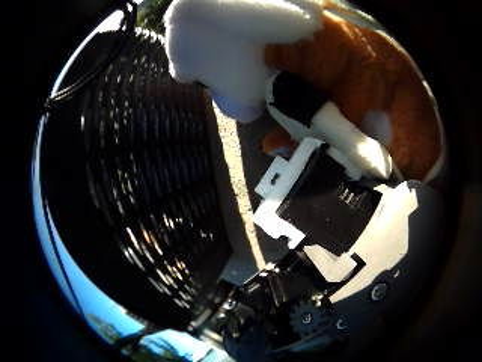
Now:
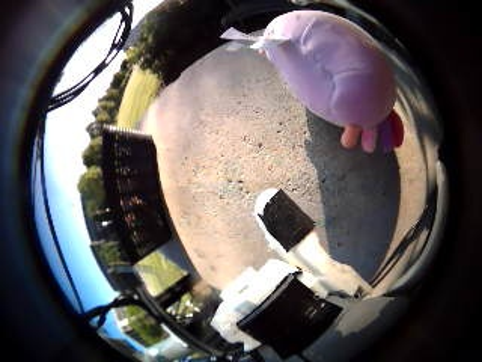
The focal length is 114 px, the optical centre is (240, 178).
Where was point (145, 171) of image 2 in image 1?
[187, 126]
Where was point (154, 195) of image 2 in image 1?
[210, 192]
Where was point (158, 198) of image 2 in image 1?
[218, 196]
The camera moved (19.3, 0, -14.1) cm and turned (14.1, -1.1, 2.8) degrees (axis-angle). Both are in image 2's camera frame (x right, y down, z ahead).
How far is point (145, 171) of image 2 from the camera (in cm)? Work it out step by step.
Match in image 1: (187, 126)
Lens distortion: too large to triangulate
Estimated depth ≈ 23.2 cm
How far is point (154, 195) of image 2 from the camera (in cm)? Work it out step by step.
Match in image 1: (210, 192)
Lens distortion: too large to triangulate
Estimated depth ≈ 24.9 cm
